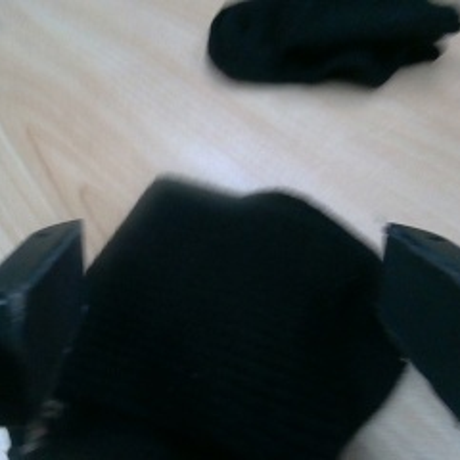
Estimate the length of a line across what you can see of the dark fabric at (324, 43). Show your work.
True size: about 10.4 cm
Edges: (209, 43), (434, 43)
Size in the image = 434 - 209 = 225 px
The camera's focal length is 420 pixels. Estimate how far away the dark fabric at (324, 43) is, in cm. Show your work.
Depth = focal length * true size / size in the image = 420 * 10.4 / 225 = 19.4 cm
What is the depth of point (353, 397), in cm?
10.1
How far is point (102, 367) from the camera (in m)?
0.109
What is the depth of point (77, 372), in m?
0.107
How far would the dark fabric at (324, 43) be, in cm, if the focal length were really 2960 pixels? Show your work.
Depth = focal length * true size / size in the image = 2960 * 10.4 / 225 = 136.8 cm
